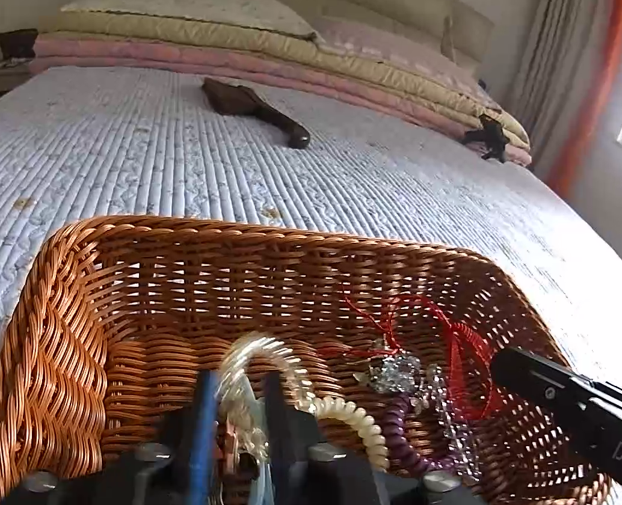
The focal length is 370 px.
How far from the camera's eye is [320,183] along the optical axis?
0.43m

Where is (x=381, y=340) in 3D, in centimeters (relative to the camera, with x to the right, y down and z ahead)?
(4.4, 5.2, 22.0)

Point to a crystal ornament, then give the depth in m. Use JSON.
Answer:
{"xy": [393, 371], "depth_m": 0.188}

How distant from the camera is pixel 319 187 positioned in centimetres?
42.3

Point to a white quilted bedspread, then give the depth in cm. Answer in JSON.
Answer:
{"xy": [69, 160], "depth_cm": 31.8}

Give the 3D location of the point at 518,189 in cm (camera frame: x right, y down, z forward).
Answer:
(58.2, -18.0, 90.6)

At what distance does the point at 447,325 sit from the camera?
0.25m

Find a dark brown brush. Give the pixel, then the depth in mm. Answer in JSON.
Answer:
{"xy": [256, 112], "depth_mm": 601}

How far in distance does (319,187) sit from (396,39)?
1.02 metres

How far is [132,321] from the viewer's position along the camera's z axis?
0.574ft

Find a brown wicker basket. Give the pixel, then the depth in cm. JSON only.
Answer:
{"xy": [153, 268], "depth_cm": 17.3}

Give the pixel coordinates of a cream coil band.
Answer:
(361, 424)

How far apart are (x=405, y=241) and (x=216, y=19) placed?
0.89m

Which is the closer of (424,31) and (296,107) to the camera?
(296,107)

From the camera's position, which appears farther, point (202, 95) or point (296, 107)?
point (296, 107)

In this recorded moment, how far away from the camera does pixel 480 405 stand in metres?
0.21

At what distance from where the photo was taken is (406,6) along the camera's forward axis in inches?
55.11

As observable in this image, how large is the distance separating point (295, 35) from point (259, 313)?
3.112 feet

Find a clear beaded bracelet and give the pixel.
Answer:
[262, 350]

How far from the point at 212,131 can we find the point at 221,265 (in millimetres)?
357

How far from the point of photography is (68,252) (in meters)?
0.14

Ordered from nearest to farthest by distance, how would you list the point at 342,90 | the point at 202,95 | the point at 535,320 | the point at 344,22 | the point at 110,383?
the point at 110,383
the point at 535,320
the point at 202,95
the point at 342,90
the point at 344,22

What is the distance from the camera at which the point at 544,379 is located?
13.4cm
